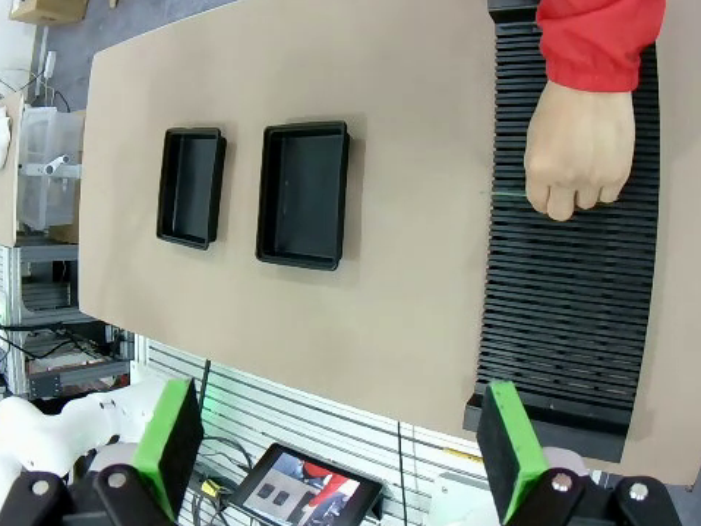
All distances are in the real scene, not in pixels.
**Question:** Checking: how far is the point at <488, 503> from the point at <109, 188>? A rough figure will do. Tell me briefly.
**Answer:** Looks like 92 centimetres.

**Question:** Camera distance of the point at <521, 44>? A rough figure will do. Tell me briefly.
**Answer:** About 51 centimetres.

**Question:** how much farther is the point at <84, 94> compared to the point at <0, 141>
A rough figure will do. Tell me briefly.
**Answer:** Around 109 centimetres deeper.

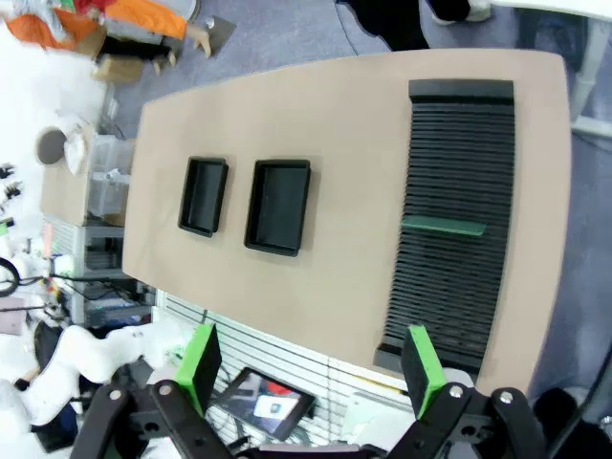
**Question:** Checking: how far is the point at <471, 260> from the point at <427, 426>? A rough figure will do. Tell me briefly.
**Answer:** Looks like 46 centimetres.

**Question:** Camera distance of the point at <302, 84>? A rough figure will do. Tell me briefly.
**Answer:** About 69 centimetres.

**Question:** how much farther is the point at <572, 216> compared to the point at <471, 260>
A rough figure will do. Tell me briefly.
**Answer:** Around 56 centimetres deeper.

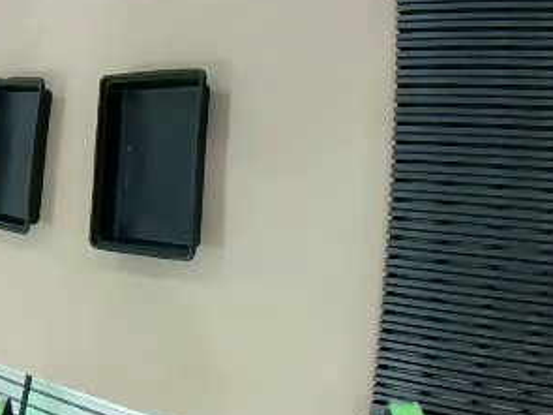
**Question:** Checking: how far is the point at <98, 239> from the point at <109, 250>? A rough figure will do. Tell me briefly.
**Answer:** Looks like 2 centimetres.

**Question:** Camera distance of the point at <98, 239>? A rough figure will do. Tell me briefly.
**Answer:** About 70 centimetres.

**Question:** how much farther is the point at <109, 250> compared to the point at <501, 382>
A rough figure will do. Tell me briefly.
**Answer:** Around 18 centimetres deeper.

